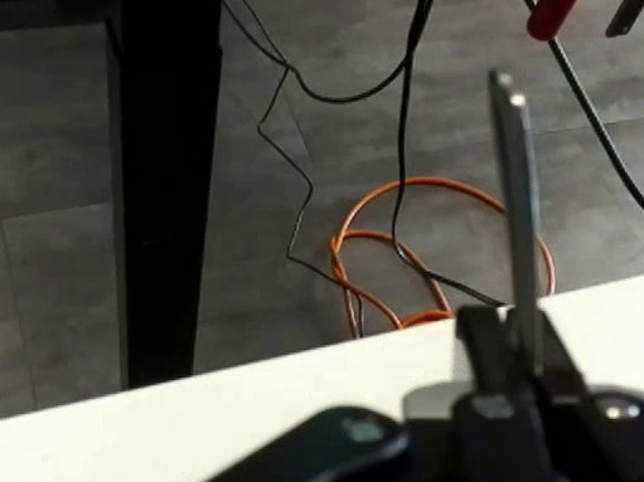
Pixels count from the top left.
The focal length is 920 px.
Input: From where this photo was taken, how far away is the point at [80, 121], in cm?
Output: Around 137.3 centimeters
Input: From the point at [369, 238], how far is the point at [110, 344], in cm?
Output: Around 39.0 centimeters
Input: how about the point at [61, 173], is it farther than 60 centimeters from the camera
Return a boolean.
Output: True
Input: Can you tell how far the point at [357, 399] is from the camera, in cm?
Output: Around 24.6 centimeters
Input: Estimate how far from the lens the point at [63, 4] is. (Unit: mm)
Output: Around 1497 millimeters
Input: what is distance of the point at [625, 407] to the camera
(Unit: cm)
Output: Around 12.7 centimeters
